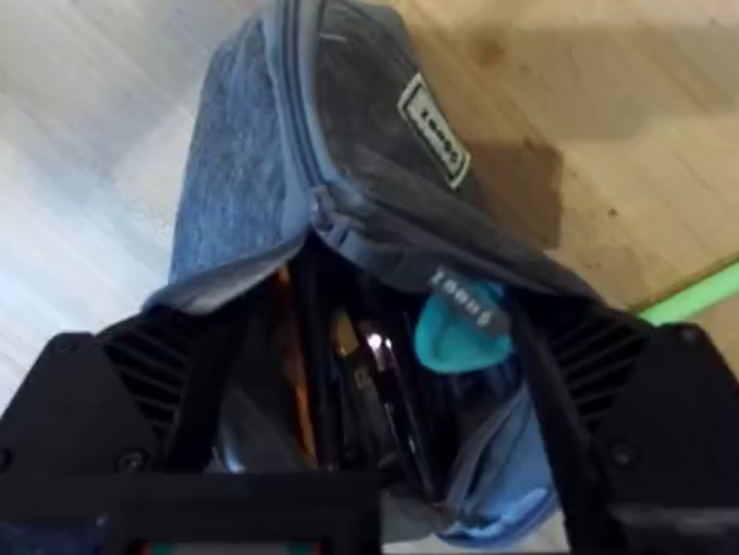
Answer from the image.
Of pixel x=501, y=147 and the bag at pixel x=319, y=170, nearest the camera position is the bag at pixel x=319, y=170.
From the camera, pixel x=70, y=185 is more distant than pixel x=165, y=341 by 3.7 inches.
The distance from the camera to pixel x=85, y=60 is 9.0 inches.
